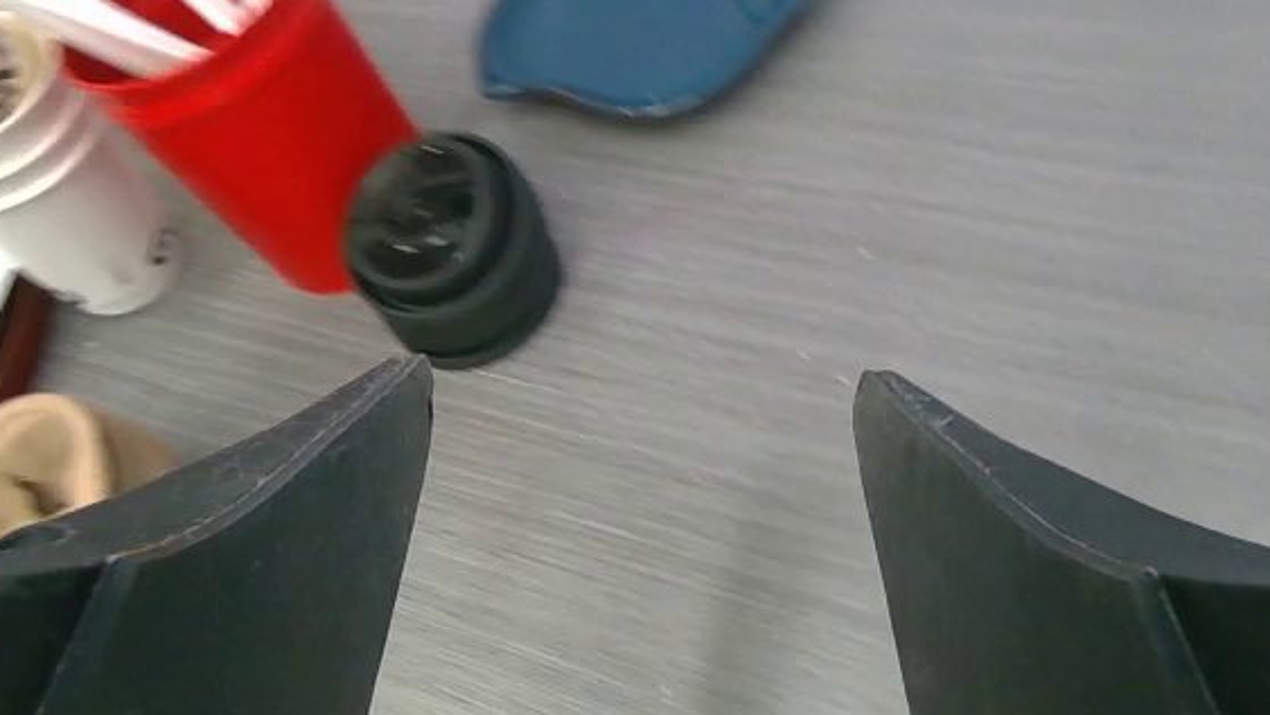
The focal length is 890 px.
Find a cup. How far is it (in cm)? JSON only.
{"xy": [274, 122], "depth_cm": 36.5}
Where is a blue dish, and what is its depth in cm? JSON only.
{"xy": [644, 14], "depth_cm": 49.5}
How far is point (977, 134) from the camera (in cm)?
42.1
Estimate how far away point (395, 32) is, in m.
0.559
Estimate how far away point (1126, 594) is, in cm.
6.5
